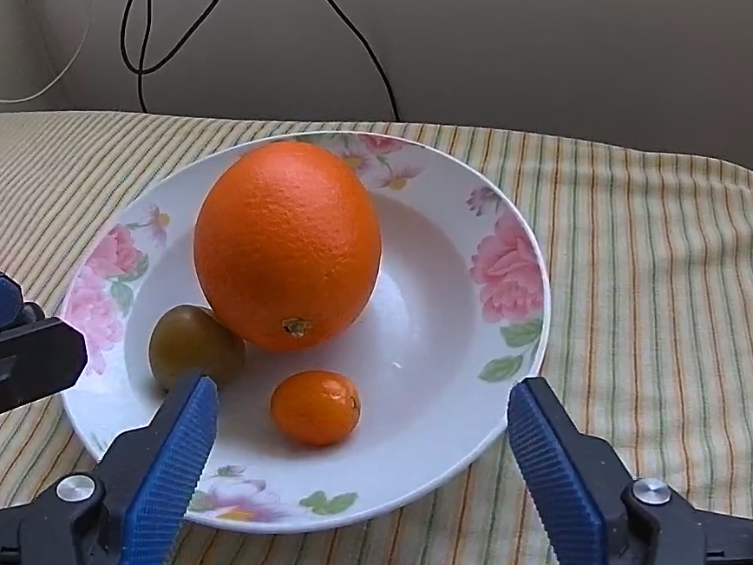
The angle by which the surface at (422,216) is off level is 32°.
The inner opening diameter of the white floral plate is 6.6 in.
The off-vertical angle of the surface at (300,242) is 54°.
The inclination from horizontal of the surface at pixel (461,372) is 34°.
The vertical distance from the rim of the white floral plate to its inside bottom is 1.1 in.
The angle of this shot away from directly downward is 42°.
